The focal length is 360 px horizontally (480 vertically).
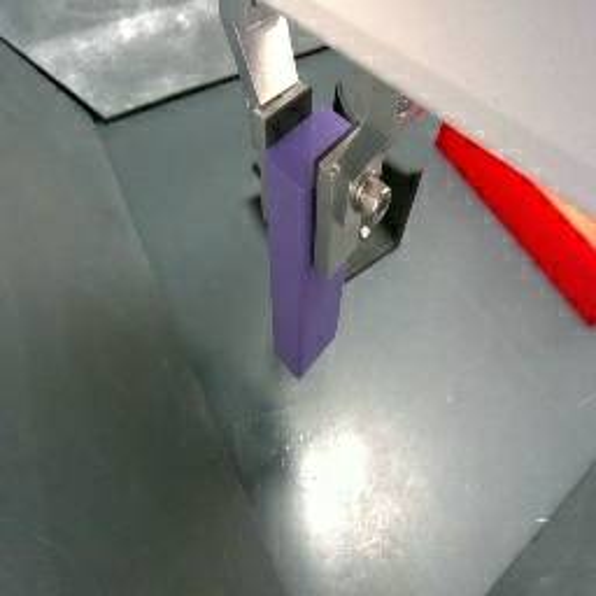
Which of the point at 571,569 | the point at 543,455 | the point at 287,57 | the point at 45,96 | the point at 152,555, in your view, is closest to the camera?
the point at 287,57

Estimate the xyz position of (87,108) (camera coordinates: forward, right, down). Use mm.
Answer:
(435, -247, -172)

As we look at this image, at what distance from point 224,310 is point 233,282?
0.025m

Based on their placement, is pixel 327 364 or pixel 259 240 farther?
pixel 259 240

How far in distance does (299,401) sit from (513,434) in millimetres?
174

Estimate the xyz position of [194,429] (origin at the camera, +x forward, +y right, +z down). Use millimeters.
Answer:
(251, -67, 68)

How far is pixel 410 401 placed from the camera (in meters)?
0.298

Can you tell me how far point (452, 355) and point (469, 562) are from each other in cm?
12.5

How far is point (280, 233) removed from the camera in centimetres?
15.2

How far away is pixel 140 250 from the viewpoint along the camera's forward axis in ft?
1.106

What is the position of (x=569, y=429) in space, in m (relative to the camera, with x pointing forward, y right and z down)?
(0.294, 0.227, 0.081)

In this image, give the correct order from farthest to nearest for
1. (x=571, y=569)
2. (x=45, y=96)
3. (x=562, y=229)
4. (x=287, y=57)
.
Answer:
(x=45, y=96)
(x=562, y=229)
(x=571, y=569)
(x=287, y=57)

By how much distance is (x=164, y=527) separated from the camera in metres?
0.193

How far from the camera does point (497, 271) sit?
14.48 inches

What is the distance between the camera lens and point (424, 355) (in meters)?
0.319

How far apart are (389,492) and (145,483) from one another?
169 millimetres

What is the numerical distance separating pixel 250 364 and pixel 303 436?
6.4cm

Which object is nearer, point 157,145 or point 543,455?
point 543,455

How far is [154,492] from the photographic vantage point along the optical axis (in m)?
0.202

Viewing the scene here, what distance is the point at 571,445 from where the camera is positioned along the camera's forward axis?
0.288m

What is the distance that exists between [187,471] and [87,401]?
0.066 m

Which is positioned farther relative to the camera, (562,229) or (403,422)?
(562,229)

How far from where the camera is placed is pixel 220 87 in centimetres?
49.1
